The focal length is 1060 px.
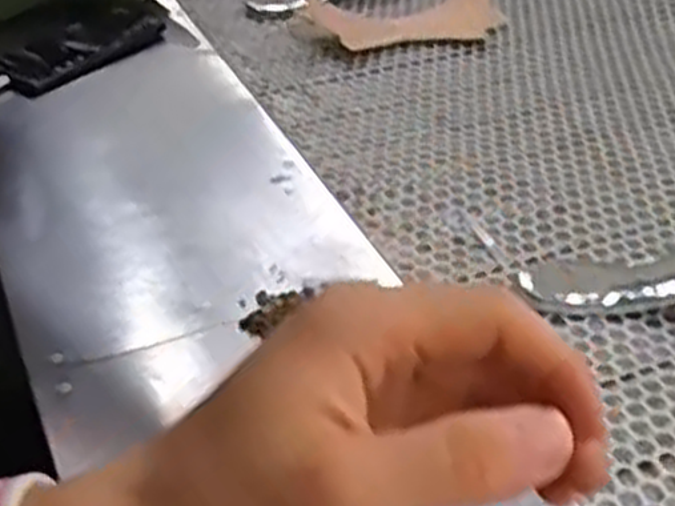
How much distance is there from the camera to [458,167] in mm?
881

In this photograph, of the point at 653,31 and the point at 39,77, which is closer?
the point at 39,77

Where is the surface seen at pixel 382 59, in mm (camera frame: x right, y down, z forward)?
(46, -196, 1064)

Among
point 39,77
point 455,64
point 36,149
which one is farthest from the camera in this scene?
point 455,64

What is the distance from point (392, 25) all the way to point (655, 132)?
316 millimetres

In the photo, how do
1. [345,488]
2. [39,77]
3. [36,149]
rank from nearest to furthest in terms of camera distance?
[345,488] → [36,149] → [39,77]

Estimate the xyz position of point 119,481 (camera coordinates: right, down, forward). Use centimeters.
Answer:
(-5.8, 6.1, 28.4)

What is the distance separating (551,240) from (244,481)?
570mm

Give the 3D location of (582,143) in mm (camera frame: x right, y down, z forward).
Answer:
(213, -96, 916)

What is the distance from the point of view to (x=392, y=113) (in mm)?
990

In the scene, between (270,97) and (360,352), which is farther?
(270,97)

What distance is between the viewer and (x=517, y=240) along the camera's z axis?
0.802 meters

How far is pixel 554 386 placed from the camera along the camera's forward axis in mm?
286

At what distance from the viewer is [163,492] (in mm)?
280

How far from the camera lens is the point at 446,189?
0.851 metres

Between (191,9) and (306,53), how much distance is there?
218 millimetres

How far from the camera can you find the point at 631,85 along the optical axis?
3.299 ft

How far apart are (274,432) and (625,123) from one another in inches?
29.52

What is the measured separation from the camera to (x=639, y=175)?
34.33 inches

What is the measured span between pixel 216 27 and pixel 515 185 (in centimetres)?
46.3

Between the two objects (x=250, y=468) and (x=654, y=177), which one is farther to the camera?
(x=654, y=177)

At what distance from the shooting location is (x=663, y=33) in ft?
3.623

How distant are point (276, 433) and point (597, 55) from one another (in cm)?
88.5
